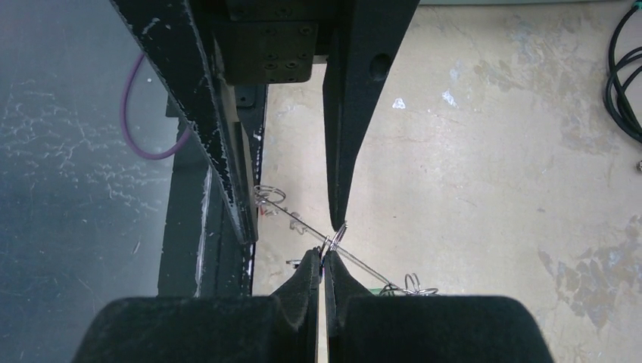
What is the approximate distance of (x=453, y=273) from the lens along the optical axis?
1.349ft

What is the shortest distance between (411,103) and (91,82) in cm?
42.9

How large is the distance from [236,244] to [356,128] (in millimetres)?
323

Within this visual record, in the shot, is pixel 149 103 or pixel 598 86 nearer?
pixel 149 103

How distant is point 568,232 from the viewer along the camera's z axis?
0.424 m

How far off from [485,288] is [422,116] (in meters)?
0.236

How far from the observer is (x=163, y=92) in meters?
0.432

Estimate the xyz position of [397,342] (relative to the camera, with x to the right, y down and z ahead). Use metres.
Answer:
(0.007, 0.015, 0.031)

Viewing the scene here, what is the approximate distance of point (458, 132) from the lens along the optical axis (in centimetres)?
44.2

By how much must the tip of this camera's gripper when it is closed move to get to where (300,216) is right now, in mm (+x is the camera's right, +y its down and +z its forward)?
(-32, 13, 270)

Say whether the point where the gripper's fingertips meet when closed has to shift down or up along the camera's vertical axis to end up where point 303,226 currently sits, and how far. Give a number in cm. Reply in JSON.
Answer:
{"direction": "down", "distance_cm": 2.5}

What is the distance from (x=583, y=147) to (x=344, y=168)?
1.522 feet

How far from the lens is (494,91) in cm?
45.3

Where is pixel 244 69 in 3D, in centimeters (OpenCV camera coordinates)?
(-3.8, -5.2, 14.8)

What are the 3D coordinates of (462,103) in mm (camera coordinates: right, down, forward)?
(185, -114, 449)

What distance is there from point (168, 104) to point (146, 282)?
22.6cm

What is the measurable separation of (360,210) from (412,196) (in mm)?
70

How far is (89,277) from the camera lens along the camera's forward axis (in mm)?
391

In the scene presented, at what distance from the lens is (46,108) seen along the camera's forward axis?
0.423 meters

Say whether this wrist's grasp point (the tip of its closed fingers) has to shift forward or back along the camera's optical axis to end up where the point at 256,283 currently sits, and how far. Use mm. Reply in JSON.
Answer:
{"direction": "forward", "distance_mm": 255}

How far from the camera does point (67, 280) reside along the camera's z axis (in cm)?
39.0

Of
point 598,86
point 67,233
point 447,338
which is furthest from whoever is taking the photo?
point 598,86

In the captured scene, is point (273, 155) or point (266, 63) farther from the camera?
point (273, 155)

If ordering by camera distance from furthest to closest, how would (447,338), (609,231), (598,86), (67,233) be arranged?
(598,86) > (609,231) > (67,233) > (447,338)

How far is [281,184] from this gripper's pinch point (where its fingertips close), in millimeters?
283

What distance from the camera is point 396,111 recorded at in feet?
1.460
